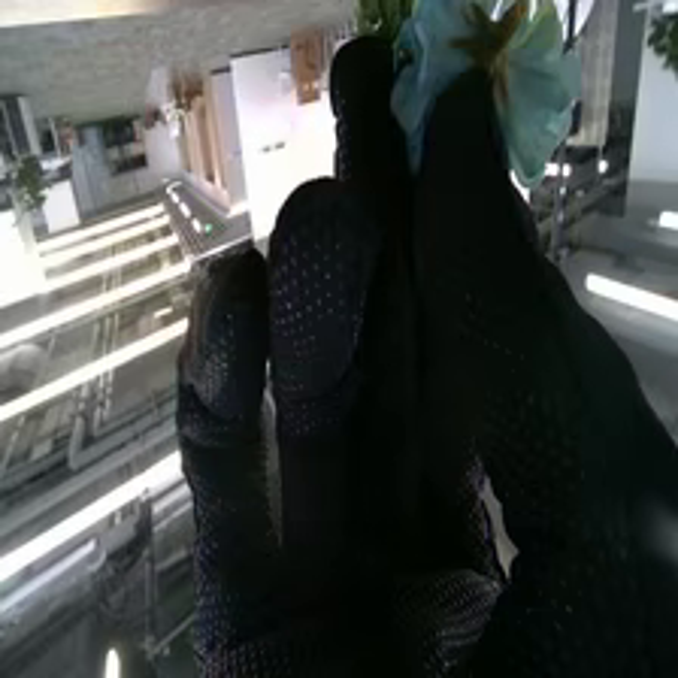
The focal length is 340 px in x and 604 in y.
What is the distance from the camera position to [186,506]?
3.02 m

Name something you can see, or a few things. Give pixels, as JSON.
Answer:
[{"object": "pale blue flower", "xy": [531, 119]}]
